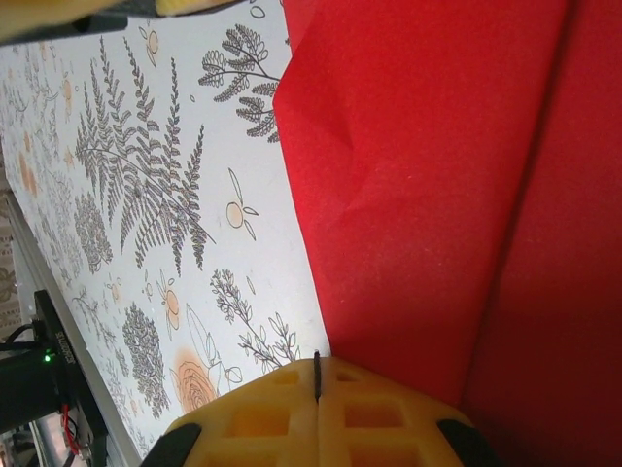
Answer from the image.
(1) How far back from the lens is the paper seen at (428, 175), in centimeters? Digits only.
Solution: 6.7
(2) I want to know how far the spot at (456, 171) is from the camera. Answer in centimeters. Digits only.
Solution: 6.3
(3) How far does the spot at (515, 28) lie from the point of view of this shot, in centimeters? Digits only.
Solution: 5.3
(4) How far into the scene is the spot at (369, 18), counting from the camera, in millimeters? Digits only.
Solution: 68
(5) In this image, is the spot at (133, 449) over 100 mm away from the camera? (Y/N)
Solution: Y
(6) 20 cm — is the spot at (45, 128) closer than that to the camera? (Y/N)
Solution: N
